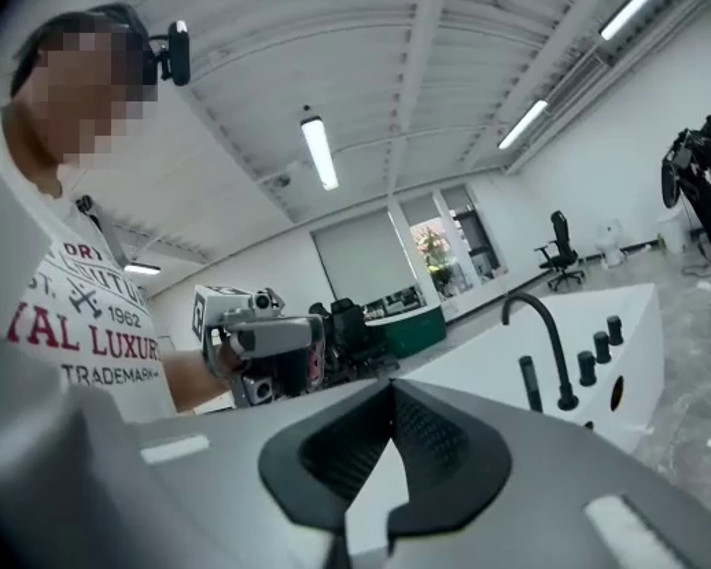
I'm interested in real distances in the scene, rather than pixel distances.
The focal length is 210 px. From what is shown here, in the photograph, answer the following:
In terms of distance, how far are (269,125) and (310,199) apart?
5.505 feet

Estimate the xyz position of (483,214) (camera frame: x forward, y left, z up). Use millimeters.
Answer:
(3640, -2642, 1485)

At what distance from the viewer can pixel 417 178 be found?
3623mm

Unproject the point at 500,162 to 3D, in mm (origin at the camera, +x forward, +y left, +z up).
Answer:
(3449, -3123, 2767)

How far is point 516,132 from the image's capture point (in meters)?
2.17

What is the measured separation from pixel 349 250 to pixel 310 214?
38.27 inches

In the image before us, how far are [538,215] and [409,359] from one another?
14.198 feet

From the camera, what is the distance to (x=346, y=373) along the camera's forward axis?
2.89 metres

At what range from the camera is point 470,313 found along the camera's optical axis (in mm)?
3508

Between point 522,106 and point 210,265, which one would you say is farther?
point 210,265

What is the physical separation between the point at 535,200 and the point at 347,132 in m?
4.25

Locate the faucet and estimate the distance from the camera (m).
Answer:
[557,351], 0.313 m

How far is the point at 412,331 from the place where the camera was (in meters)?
2.92

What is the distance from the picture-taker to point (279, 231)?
374.2 cm

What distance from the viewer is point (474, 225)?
3808 millimetres

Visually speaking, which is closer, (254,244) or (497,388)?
(497,388)

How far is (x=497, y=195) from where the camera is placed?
3.65 m

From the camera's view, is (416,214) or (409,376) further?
(416,214)
